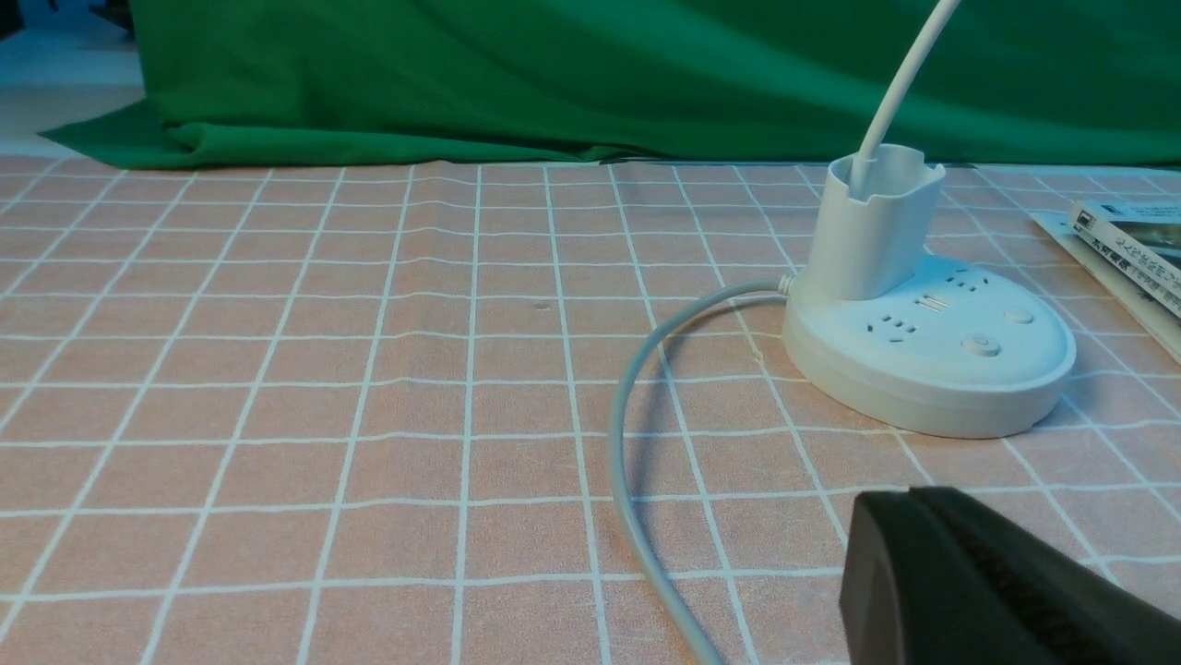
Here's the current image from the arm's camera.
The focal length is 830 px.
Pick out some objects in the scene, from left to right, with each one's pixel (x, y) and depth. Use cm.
- green cloth: [228, 82]; 55.7 cm
- white round power strip: [957, 349]; 36.6 cm
- magazine: [1148, 235]; 45.5 cm
- magazine: [1151, 288]; 43.7 cm
- magazine: [1152, 315]; 43.9 cm

